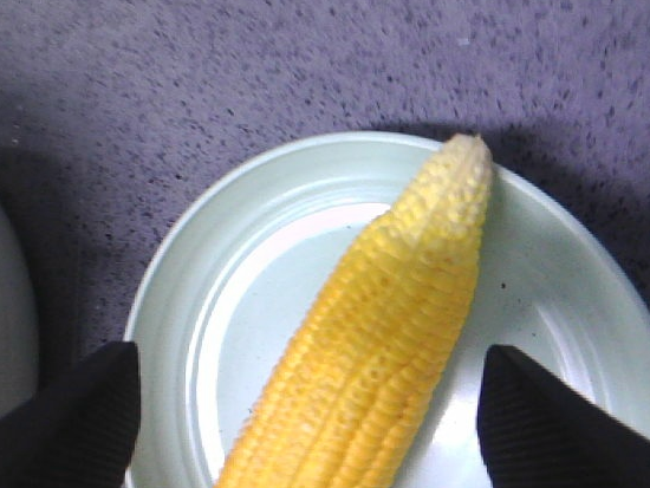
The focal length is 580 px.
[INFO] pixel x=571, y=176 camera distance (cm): 19.2
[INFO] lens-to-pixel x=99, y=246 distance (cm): 28.5
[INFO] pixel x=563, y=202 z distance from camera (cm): 19.1
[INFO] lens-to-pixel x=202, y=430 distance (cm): 24.1
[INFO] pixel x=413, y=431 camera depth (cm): 17.1
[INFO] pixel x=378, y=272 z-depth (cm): 16.7
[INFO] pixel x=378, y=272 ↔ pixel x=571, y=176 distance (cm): 7.5
